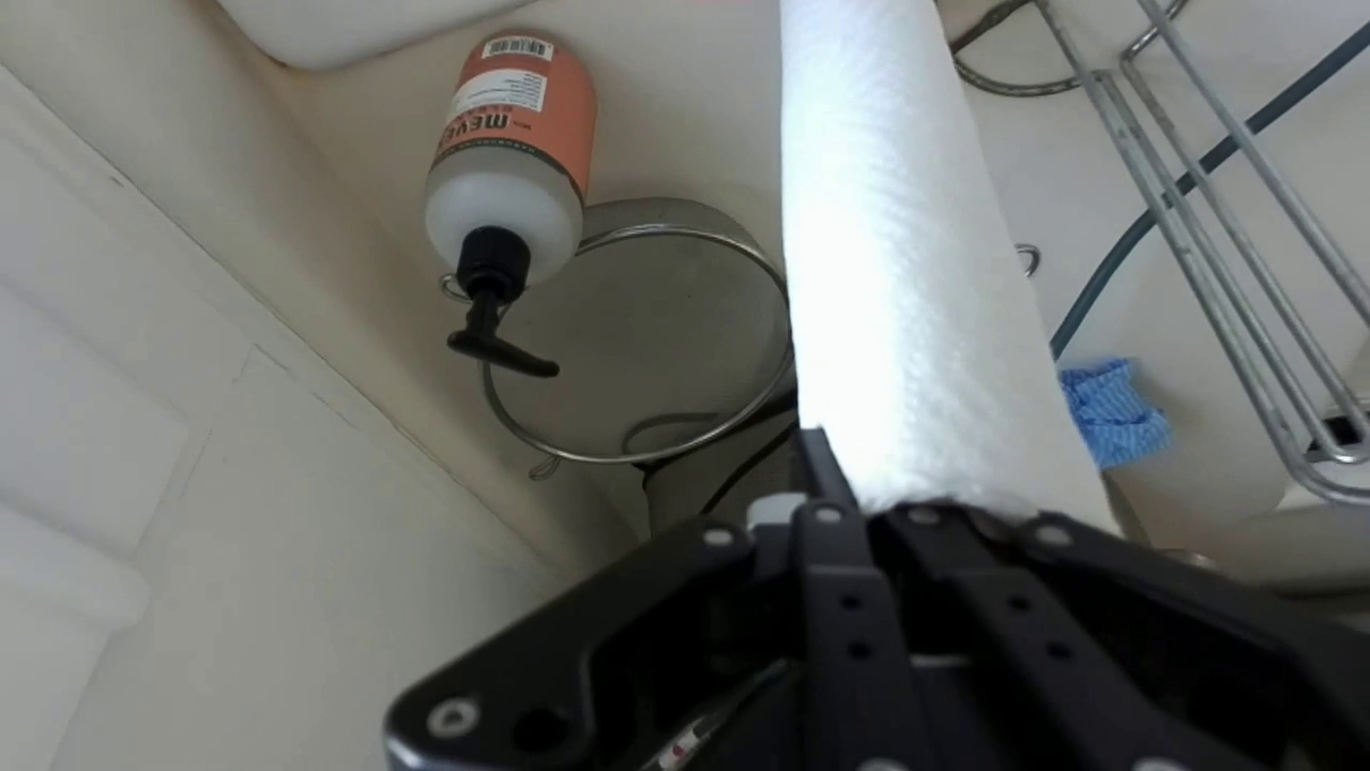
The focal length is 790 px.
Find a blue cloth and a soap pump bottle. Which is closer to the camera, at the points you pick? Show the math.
Blue cloth: at (1120, 411), depth: about 54.9 cm
Soap pump bottle: at (546, 129), depth: about 31.9 cm
Comparison: 31.9 < 54.9
Closer: soap pump bottle
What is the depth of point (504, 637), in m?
0.098
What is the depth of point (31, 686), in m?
0.262
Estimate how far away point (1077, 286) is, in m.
0.506
